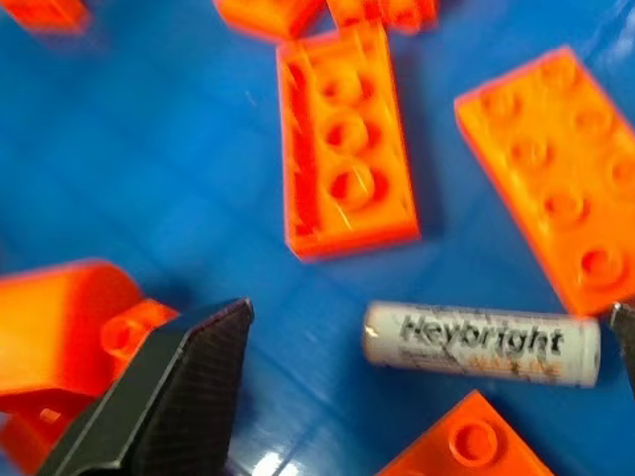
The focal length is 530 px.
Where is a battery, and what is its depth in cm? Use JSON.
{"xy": [480, 346], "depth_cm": 10.9}
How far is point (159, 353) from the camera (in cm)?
7.3
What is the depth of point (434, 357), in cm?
11.3
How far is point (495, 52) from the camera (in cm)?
14.6
